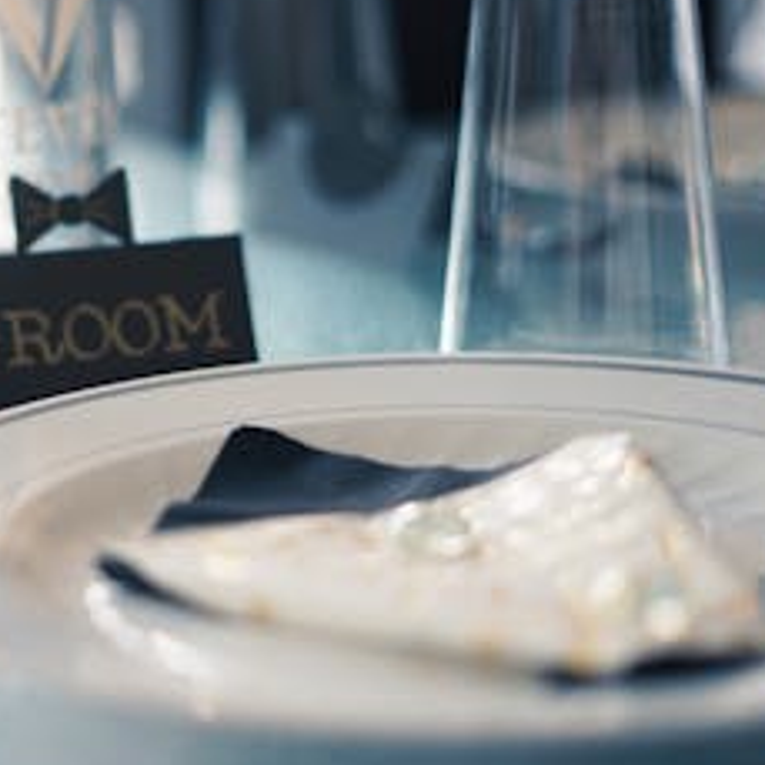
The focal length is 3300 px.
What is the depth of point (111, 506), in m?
0.703
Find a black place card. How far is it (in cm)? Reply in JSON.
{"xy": [75, 319], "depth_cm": 85.4}
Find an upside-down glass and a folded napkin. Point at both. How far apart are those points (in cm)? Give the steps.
Upside-down glass: pixel (582, 155), depth: about 83.7 cm
Folded napkin: pixel (455, 556), depth: about 64.6 cm
Offset across the image: about 10.1 cm
Depth offset = 83.7 - 64.6 = 19.1 cm
Total distance = sqrt(offset across the image^2 + depth offset^2) = sqrt(10.1^2 + 19.1^2) = 21.6 cm
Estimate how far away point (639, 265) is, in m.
0.841
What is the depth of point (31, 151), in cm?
90.4
